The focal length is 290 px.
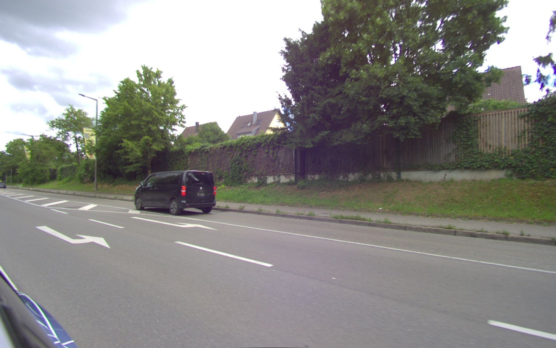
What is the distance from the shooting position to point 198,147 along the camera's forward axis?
26.7 meters

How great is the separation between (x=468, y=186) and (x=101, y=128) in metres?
34.0

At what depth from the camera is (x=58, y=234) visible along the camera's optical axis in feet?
26.3

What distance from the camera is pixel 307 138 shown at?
52.5 ft

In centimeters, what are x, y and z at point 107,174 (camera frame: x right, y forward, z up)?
(-2141, 3729, -20)

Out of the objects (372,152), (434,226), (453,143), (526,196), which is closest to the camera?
(434,226)

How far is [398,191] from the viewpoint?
1364cm

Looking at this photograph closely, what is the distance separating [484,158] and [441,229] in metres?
6.46

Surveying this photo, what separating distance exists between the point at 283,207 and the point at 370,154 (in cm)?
575

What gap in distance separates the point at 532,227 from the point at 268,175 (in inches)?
542

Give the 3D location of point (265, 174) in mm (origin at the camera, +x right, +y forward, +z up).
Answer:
(-567, 19742, -85)

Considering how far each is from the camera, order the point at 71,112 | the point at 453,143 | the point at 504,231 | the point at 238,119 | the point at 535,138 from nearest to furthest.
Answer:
the point at 504,231 → the point at 535,138 → the point at 453,143 → the point at 71,112 → the point at 238,119

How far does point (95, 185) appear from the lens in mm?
34618

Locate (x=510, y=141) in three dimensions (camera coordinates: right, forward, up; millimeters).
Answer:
(9986, 12153, 1264)

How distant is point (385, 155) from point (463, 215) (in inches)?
229

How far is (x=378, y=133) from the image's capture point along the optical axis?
42.2 ft

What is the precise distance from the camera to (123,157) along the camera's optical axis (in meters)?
31.3

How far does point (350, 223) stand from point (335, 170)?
751 cm

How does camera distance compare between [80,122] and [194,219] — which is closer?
[194,219]

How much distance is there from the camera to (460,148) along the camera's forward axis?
1325 centimetres

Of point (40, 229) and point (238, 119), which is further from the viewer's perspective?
point (238, 119)

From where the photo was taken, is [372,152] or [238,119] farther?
[238,119]

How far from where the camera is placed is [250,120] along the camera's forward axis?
183 ft
